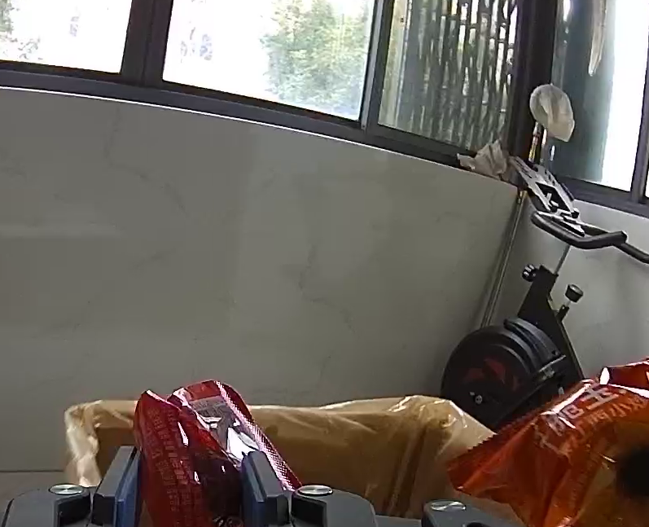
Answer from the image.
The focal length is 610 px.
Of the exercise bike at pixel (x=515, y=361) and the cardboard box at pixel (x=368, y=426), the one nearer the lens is the cardboard box.
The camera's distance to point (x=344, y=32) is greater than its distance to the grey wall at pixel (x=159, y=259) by 1 foot.
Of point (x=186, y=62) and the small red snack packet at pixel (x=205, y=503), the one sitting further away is point (x=186, y=62).
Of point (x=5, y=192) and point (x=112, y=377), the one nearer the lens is point (x=5, y=192).
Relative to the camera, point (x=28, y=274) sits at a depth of 4 feet.
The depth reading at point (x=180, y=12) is 5 feet.
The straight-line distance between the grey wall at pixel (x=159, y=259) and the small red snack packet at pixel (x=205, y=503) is 5 feet.
